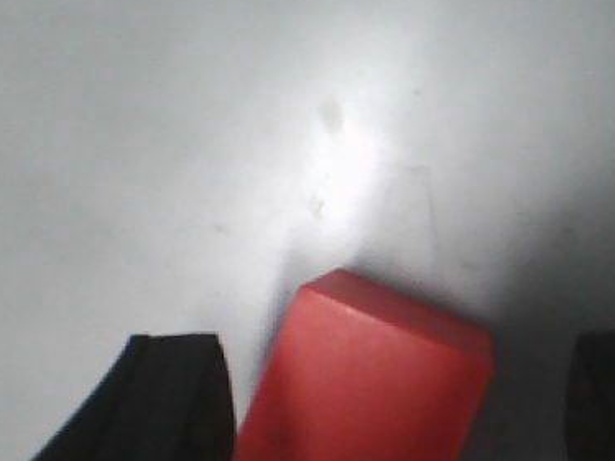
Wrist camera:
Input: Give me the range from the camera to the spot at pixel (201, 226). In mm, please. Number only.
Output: 189
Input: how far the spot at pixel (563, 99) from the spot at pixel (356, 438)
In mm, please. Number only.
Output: 83
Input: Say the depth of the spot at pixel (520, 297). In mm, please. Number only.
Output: 172
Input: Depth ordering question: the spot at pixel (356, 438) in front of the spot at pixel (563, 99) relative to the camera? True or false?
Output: True.
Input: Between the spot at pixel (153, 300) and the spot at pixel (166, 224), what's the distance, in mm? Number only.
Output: 18
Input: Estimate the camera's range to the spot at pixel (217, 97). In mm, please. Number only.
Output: 187
